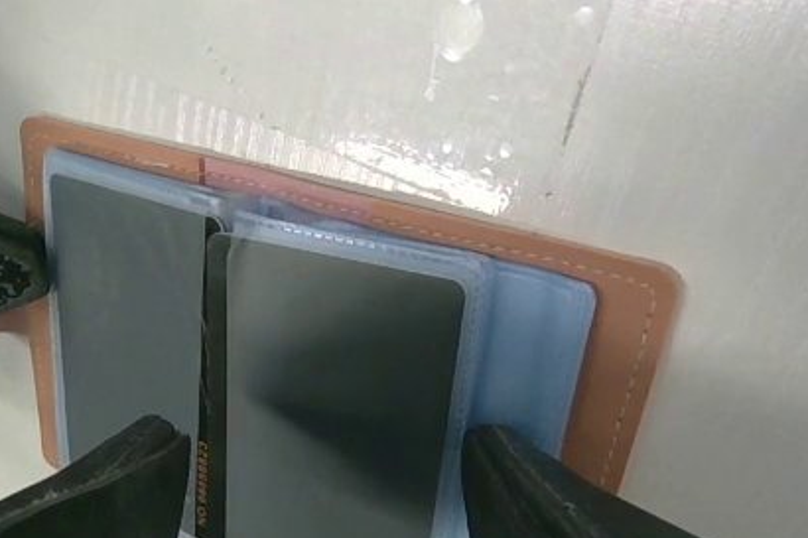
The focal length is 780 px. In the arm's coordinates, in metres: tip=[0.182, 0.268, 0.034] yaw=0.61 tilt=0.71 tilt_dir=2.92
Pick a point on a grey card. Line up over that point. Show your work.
Grey card: at (343, 347)
Going straight down, the gripper lands at: (357, 406)
Gap right in the image ≈ -0.003 m
Gap up in the image ≈ 0.012 m
Image right, in the arm's axes = (cos(yaw), sin(yaw)) = (cos(0.61), sin(0.61)) = (0.820, 0.573)
Image up, in the arm's axes = (-sin(yaw), cos(yaw)) = (-0.573, 0.820)
Move = gap right · image right + gap up · image up = -0.003 · (0.820, 0.573) + 0.012 · (-0.573, 0.820) = (-0.009, 0.008) m
New position = tip + move = (0.182, 0.268) + (-0.009, 0.008) = (0.173, 0.276) m
Distance to move = √((-0.009)² + 0.008²) = 0.012 m
Already lined up (within 0.02 m)? 0.012 < 0.02, so yes
